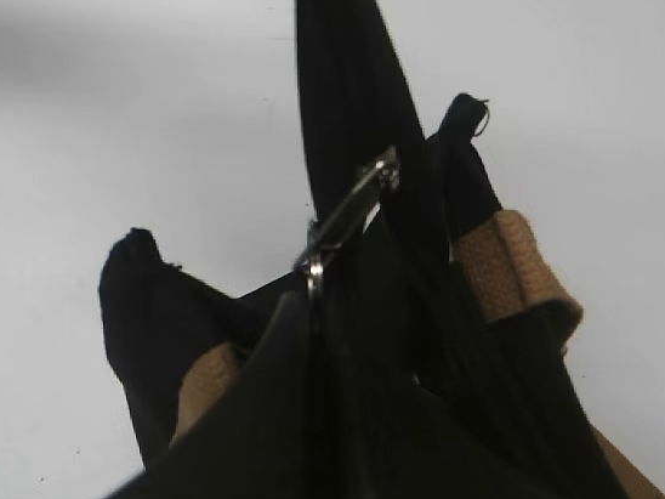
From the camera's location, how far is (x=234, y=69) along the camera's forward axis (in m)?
0.396

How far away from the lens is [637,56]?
1.425 feet

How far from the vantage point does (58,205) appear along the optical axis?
0.348 metres

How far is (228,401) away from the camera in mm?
82

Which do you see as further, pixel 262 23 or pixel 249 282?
pixel 262 23

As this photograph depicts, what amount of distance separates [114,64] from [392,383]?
36.5 cm

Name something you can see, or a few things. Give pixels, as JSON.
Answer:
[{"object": "small silver ring-pull zipper", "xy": [347, 219]}]

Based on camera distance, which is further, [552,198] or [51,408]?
[552,198]

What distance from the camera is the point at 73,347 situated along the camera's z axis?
0.319 metres

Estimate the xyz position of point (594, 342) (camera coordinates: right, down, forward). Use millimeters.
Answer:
(150, 53, 349)

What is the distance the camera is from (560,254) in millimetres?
368

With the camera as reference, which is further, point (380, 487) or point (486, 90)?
point (486, 90)

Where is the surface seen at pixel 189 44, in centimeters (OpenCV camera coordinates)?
(-9.7, -14.0, 40.0)

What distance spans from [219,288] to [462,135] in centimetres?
20.6

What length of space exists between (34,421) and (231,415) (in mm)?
272

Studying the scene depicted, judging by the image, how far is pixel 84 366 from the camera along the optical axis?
12.46 inches

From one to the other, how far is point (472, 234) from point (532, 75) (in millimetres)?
294

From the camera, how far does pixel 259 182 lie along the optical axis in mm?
366
